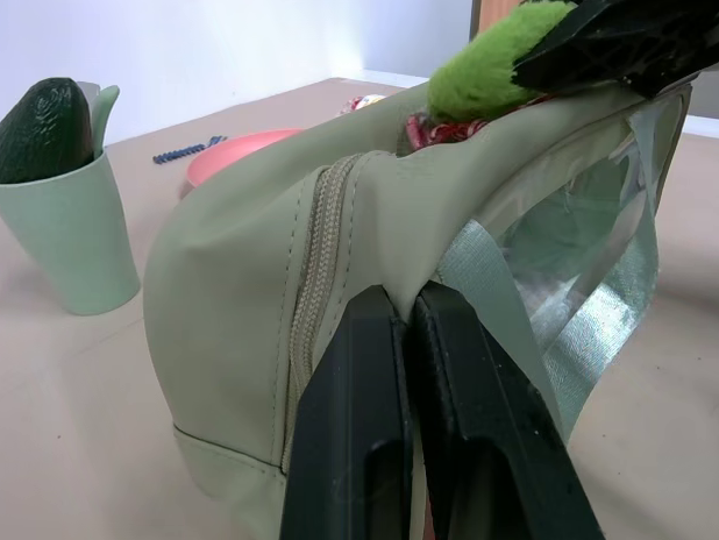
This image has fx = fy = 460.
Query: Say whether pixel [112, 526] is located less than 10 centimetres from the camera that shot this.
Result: nope
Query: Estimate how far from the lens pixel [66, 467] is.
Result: 22.0 centimetres
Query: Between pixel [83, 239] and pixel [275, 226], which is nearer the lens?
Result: pixel [275, 226]
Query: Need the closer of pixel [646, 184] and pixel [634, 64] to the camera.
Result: pixel [634, 64]
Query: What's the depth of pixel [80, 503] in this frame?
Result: 20.5 centimetres
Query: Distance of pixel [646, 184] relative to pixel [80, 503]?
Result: 29.1 centimetres
